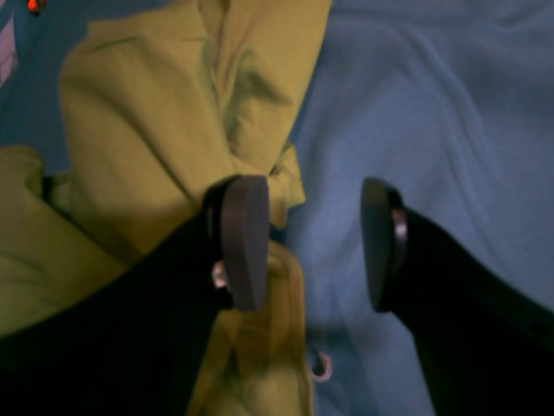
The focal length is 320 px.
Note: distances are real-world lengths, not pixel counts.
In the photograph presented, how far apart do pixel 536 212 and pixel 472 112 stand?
6.7 cm

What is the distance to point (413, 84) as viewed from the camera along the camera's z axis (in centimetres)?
19.5

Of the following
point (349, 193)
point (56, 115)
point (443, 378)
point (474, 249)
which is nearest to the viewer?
point (443, 378)

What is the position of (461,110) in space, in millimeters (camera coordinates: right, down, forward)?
(111, -59, 179)

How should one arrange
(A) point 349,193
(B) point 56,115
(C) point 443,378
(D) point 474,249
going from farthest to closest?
1. (B) point 56,115
2. (A) point 349,193
3. (D) point 474,249
4. (C) point 443,378

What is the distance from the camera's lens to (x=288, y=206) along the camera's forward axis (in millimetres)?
207

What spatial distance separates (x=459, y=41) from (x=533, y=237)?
126 millimetres

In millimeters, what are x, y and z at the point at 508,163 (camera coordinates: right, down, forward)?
(130, -25, 163)

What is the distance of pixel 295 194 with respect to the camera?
20.5cm

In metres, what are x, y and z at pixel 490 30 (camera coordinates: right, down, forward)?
(0.130, -0.108, 0.179)

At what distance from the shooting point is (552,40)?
0.536 feet

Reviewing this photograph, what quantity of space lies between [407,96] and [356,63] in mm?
44

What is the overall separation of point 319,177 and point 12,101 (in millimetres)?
421

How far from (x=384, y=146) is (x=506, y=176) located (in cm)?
7.1

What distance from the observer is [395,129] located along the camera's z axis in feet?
0.64

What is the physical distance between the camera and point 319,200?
0.684ft

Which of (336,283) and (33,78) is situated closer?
(336,283)

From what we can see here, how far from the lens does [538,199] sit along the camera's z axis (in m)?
0.15

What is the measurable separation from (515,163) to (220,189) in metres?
0.16

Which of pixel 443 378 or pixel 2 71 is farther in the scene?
pixel 2 71

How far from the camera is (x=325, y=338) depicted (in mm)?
191

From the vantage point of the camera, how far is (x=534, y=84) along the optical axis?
0.537 ft

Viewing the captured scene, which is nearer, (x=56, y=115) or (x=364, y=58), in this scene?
(x=364, y=58)
